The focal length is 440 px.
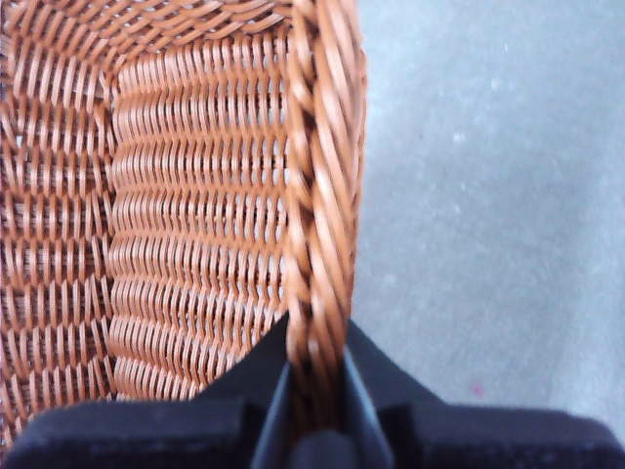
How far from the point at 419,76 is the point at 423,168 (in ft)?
0.42

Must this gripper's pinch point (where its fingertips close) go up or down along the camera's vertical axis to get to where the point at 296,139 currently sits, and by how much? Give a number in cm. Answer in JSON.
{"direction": "up", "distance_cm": 5.1}

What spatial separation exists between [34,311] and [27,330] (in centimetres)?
1.0

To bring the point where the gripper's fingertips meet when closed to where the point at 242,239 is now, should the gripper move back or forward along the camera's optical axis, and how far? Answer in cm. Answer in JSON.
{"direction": "forward", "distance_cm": 7.0}

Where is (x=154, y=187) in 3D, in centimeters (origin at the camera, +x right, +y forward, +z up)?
(-8.4, 22.5, 2.3)

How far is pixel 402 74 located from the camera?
537mm

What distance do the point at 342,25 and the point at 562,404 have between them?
1.270ft

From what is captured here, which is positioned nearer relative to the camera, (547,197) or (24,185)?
(24,185)

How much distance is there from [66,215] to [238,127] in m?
0.11

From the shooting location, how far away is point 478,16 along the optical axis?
552 millimetres

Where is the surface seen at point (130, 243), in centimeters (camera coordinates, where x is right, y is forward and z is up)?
(-10.1, 23.4, -0.6)

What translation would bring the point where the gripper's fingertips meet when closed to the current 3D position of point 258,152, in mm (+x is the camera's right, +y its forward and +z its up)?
(-28, 66, 64)

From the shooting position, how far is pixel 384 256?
1.475ft

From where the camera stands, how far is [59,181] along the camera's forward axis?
235 mm

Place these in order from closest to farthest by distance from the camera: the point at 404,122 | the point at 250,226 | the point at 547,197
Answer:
the point at 250,226, the point at 547,197, the point at 404,122

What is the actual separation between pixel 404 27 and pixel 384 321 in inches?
14.99

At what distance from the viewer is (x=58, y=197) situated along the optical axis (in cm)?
23.6

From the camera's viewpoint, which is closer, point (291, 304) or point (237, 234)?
point (291, 304)

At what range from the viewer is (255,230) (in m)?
0.19

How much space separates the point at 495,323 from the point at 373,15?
1.393ft

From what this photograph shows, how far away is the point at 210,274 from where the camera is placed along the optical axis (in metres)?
0.20

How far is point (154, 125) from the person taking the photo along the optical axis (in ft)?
0.74

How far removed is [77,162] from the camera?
240 millimetres

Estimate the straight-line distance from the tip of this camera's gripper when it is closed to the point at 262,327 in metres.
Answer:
0.07

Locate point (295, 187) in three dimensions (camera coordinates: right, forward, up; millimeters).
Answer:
(-6, 99, 10)

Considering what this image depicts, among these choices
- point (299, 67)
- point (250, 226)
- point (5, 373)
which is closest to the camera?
point (299, 67)
